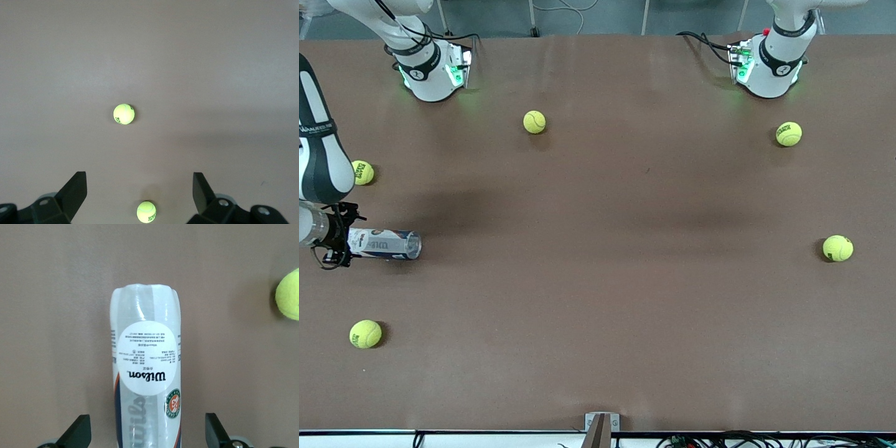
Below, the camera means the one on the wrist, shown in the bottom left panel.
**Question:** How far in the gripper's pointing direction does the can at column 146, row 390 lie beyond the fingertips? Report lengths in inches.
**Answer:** The can at column 146, row 390: 0.9in.

